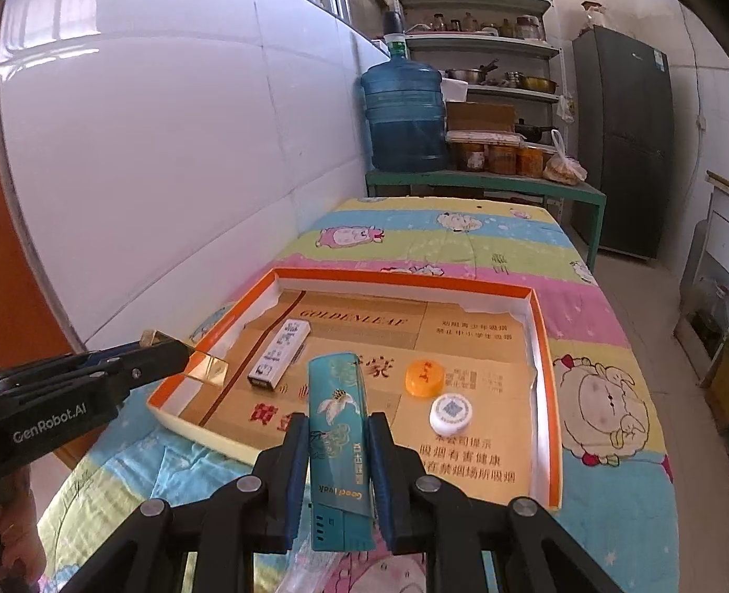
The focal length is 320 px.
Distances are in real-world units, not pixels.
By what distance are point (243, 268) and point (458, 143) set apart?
2.809 ft

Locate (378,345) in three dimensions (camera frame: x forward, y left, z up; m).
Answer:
(0.286, -0.012, -0.044)

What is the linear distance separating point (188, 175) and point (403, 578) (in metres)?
0.443

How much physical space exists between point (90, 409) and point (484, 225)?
60.2 cm

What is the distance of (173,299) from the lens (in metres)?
0.329

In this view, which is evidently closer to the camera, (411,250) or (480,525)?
(480,525)

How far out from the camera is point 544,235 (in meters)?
0.513

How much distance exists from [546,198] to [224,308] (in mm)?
1770

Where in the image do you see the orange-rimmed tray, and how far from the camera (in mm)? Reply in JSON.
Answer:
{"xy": [540, 340], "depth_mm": 244}

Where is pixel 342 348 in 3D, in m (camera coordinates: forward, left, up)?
(0.287, 0.020, -0.046)

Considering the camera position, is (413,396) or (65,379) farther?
(413,396)

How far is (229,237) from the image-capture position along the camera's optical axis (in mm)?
423

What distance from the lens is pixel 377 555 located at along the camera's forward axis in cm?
13.5

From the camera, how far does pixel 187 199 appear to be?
340mm

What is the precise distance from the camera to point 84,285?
215mm

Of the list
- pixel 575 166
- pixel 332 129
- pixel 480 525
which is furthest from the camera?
pixel 575 166

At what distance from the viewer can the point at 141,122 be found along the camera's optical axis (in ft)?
0.827

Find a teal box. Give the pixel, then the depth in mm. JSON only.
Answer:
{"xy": [341, 434], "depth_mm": 111}

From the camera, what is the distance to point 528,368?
242 millimetres
